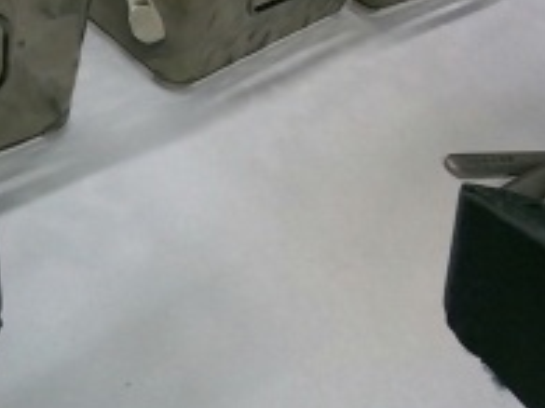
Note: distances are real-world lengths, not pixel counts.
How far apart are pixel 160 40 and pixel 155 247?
9.4 centimetres

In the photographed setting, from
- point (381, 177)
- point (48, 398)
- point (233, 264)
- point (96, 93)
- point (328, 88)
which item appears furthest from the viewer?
point (328, 88)

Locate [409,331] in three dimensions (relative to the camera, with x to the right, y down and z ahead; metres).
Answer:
(0.047, 0.045, 0.227)

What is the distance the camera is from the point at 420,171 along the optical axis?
289mm

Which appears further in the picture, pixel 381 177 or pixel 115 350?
pixel 381 177

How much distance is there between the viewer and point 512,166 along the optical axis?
31.0 cm

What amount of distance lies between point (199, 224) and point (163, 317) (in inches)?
1.64

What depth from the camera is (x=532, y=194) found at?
0.30 meters

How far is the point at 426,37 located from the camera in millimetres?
376

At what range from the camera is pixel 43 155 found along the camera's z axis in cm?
21.3

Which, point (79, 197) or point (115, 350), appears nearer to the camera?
point (115, 350)

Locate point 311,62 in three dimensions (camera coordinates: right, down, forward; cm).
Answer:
(1.9, -7.2, 31.5)

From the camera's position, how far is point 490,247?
0.309 feet

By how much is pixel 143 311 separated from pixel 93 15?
0.15 m

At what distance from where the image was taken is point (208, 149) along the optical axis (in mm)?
247

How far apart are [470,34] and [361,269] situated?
0.23 meters

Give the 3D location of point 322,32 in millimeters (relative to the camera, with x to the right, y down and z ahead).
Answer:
(27, -95, 339)

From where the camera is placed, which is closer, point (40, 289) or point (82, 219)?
point (40, 289)

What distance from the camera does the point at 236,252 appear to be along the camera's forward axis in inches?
8.63

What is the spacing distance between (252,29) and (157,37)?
48 millimetres

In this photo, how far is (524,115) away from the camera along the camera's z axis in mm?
354

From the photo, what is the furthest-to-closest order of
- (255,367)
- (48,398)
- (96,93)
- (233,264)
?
(96,93), (233,264), (255,367), (48,398)

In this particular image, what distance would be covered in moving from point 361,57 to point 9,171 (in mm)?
205
